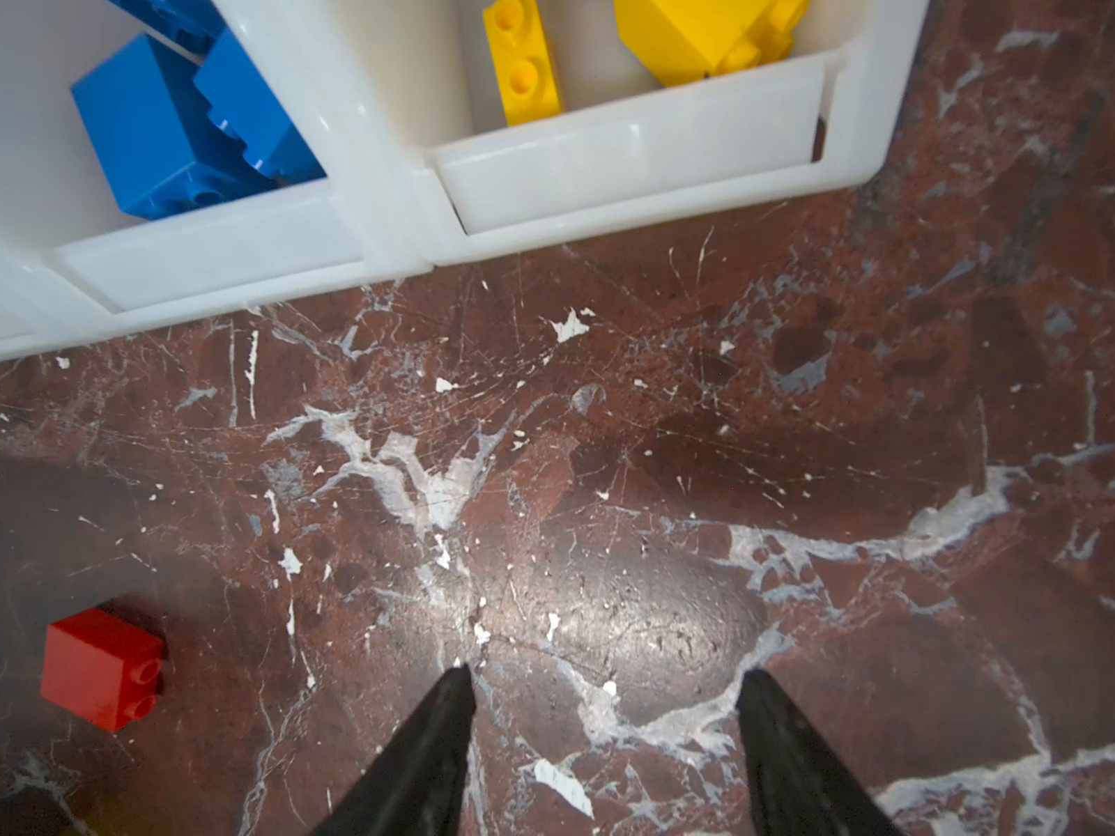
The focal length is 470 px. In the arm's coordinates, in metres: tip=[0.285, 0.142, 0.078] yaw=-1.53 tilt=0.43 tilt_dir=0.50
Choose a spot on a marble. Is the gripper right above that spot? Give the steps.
Marble: at (874, 439)
Going straight down, the gripper lands at: (636, 557)
Offset right in the image ≈ 0.075 m
Offset up in the image ≈ 0.041 m
Image right, in the arm's axes = (cos(yaw), sin(yaw)) = (cos(-1.53), sin(-1.53)) = (0.041, -0.999)
Image up, in the arm's axes = (-sin(yaw), cos(yaw)) = (0.999, 0.041)
Move = offset right · image right + offset up · image up = 0.075 · (0.041, -0.999) + 0.041 · (0.999, 0.041) = (0.044, -0.073) m
Goal = tip + move = (0.285, 0.142) + (0.044, -0.073) = (0.329, 0.069) m
Length of the move = √(0.044² + (-0.073)²) = 0.085 m
Lined up (within 0.02 m)? 0.085 ≥ 0.02, so no
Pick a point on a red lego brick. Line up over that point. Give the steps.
Red lego brick: at (103, 660)
Going straight down, the gripper lands at: (636, 557)
Offset right in the image ≈ -0.212 m
Offset up in the image ≈ -0.047 m
Image right, in the arm's axes = (cos(yaw), sin(yaw)) = (cos(-1.53), sin(-1.53)) = (0.041, -0.999)
Image up, in the arm's axes = (-sin(yaw), cos(yaw)) = (0.999, 0.041)
Move = offset right · image right + offset up · image up = -0.212 · (0.041, -0.999) + (-0.047) · (0.999, 0.041) = (-0.056, 0.210) m
Goal = tip + move = (0.285, 0.142) + (-0.056, 0.210) = (0.229, 0.352) m
Length of the move = √((-0.056)² + 0.210²) = 0.217 m
Lined up before moving (within 0.02 m)? 0.217 ≥ 0.02, so no
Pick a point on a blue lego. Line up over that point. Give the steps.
Blue lego: at (173, 166)
Going straight down, the gripper lands at: (636, 557)
Offset right in the image ≈ -0.134 m
Offset up in the image ≈ 0.118 m
Image right, in the arm's axes = (cos(yaw), sin(yaw)) = (cos(-1.53), sin(-1.53)) = (0.041, -0.999)
Image up, in the arm's axes = (-sin(yaw), cos(yaw)) = (0.999, 0.041)
Move = offset right · image right + offset up · image up = -0.134 · (0.041, -0.999) + 0.118 · (0.999, 0.041) = (0.112, 0.139) m
Goal = tip + move = (0.285, 0.142) + (0.112, 0.139) = (0.397, 0.281) m
Length of the move = √(0.112² + 0.139²) = 0.179 m
Lined up before moving (within 0.02 m)? 0.179 ≥ 0.02, so no
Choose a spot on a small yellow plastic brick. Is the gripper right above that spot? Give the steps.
Small yellow plastic brick: at (521, 50)
Going straight down, the gripper lands at: (636, 557)
Offset right in the image ≈ -0.029 m
Offset up in the image ≈ 0.143 m
Image right, in the arm's axes = (cos(yaw), sin(yaw)) = (cos(-1.53), sin(-1.53)) = (0.041, -0.999)
Image up, in the arm's axes = (-sin(yaw), cos(yaw)) = (0.999, 0.041)
Move = offset right · image right + offset up · image up = -0.029 · (0.041, -0.999) + 0.143 · (0.999, 0.041) = (0.142, 0.035) m
Goal = tip + move = (0.285, 0.142) + (0.142, 0.035) = (0.427, 0.177) m
Length of the move = √(0.142² + 0.035²) = 0.146 m
Lined up (within 0.02 m)? 0.146 ≥ 0.02, so no
